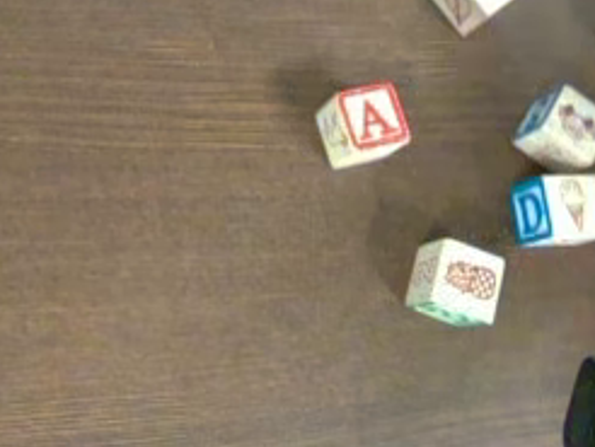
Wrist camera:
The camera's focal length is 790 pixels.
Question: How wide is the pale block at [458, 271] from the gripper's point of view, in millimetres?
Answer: 38 mm

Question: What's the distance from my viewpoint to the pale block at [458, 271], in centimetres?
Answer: 35.3 cm

